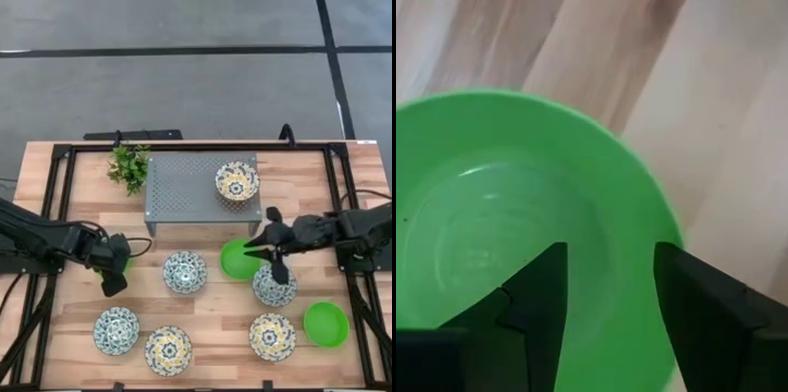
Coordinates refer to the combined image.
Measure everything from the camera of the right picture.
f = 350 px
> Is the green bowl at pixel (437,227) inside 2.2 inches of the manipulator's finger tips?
no
